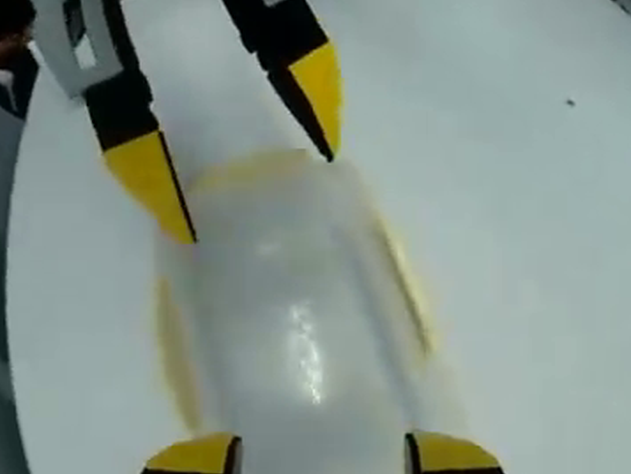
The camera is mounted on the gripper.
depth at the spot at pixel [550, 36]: 16.2in
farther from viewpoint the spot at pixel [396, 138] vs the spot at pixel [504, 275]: the spot at pixel [396, 138]
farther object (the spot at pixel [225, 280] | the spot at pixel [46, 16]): the spot at pixel [225, 280]
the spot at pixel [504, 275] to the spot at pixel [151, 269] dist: 9.8in
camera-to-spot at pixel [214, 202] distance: 10.5in
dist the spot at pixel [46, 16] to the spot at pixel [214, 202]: 7.5in
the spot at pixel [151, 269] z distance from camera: 9.6in
